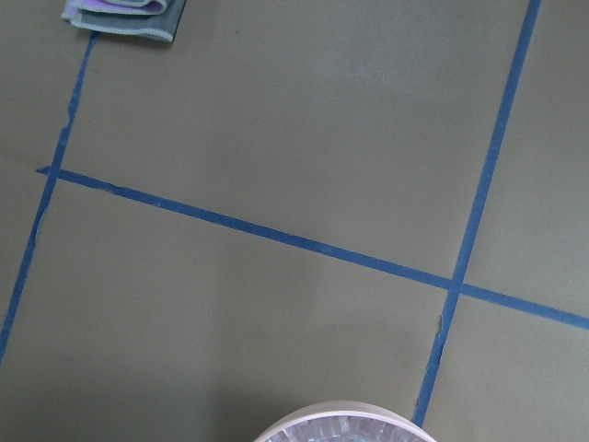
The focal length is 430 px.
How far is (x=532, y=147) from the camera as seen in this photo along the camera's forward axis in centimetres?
38.6

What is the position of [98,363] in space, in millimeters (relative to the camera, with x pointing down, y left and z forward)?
(139, 191, 412)

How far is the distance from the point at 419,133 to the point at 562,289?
0.620 ft

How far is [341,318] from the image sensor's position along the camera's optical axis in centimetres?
39.4

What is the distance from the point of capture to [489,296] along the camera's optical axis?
0.384 m

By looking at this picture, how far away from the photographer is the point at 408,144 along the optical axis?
395mm

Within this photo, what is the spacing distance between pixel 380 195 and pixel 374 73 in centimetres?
11.6

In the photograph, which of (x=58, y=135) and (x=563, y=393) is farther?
(x=58, y=135)

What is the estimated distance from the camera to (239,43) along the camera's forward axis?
414mm

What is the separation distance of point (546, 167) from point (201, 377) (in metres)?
0.373

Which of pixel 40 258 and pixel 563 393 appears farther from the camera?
pixel 40 258

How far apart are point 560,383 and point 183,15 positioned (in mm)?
492

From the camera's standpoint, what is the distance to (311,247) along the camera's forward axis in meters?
0.399

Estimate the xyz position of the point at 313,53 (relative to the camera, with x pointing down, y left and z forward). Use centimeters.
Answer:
(-15.9, -1.7, 40.7)

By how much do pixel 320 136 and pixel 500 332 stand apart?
0.793 feet

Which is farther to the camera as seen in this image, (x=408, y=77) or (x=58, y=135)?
(x=58, y=135)

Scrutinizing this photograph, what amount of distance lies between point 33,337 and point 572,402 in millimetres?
508

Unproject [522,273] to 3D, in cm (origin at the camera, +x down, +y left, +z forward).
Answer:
(4.9, -20.4, 38.2)

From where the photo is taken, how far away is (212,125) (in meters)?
0.412

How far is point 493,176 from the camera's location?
38.8 cm

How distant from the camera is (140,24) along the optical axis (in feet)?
1.352
